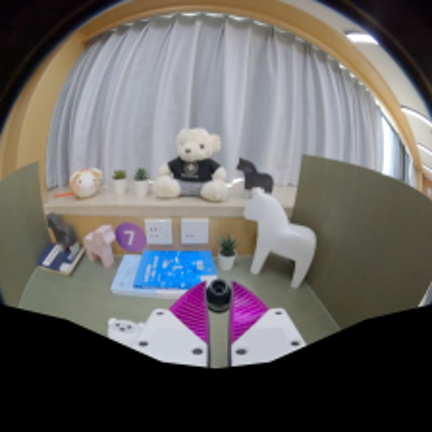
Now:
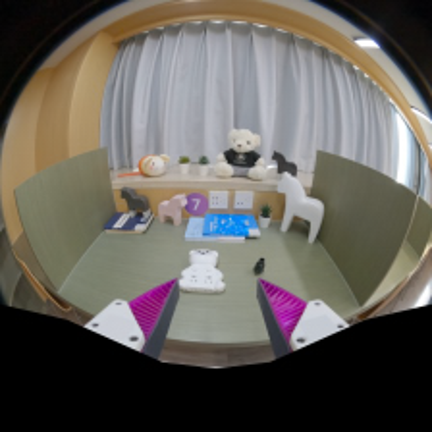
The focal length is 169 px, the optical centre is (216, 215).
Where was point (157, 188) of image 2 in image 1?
[82, 214]
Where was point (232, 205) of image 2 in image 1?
[179, 239]
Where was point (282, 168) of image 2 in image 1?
[252, 182]
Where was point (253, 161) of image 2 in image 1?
[209, 173]
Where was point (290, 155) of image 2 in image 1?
[261, 164]
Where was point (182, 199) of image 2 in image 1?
[106, 233]
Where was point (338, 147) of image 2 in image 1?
[321, 152]
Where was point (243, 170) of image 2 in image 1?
[195, 187]
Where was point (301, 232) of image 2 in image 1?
[281, 272]
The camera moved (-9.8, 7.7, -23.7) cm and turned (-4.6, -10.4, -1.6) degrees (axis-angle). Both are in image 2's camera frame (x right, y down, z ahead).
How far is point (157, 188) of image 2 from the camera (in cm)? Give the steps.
Same point in image 1: (82, 214)
Lens distortion: too large to triangulate
Depth ≈ 76.4 cm
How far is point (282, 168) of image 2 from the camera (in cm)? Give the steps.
Same point in image 1: (252, 182)
Lens distortion: too large to triangulate
Depth ≈ 78.1 cm
